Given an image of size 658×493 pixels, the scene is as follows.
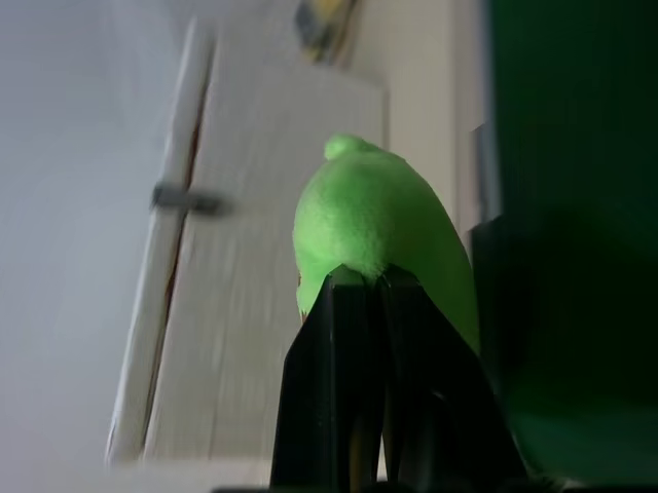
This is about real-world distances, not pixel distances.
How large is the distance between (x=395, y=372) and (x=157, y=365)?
225 mm

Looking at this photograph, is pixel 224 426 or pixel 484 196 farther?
pixel 224 426

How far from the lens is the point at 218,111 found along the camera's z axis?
31.0 cm

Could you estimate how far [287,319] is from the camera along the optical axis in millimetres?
292

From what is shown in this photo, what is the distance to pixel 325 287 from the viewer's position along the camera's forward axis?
8.1 centimetres

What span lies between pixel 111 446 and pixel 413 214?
0.761 feet

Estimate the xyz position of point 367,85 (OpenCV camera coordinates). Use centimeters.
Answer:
(3.6, -15.3, 38.4)

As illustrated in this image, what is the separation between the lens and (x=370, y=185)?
0.098 metres

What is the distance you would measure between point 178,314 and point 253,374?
0.063 meters

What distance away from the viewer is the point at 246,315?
0.280 meters

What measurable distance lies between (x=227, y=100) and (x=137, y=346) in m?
0.193

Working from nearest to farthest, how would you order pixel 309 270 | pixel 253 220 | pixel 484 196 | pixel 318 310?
pixel 318 310, pixel 309 270, pixel 484 196, pixel 253 220

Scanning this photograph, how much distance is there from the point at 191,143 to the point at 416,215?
23.9 centimetres

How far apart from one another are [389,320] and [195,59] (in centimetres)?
31.3

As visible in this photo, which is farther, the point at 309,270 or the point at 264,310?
the point at 264,310

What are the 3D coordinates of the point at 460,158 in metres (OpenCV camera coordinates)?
(0.093, -0.063, 0.288)

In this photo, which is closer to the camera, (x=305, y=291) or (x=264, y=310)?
(x=305, y=291)

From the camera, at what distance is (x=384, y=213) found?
0.094 meters

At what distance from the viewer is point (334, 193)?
0.321ft

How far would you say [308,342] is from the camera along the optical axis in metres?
0.068

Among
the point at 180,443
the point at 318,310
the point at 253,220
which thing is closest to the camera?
the point at 318,310

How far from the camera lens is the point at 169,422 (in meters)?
0.244

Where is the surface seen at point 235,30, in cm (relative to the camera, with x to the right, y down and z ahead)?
(-7.8, -18.2, 33.8)
